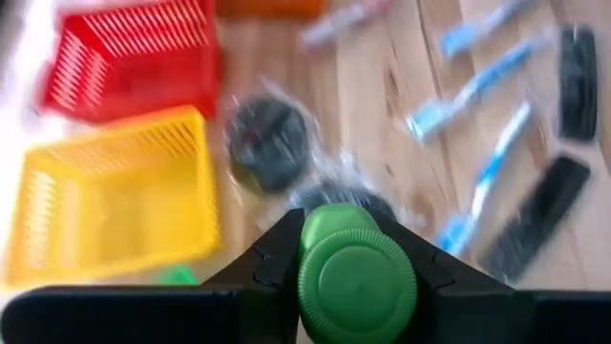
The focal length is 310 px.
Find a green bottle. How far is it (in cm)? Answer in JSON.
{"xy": [357, 288], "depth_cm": 6.3}
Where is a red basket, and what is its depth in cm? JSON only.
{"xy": [135, 67], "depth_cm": 33.4}
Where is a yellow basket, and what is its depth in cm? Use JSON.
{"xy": [117, 210], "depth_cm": 28.0}
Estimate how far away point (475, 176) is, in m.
0.263
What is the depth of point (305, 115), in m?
0.294
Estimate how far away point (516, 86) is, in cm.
28.6
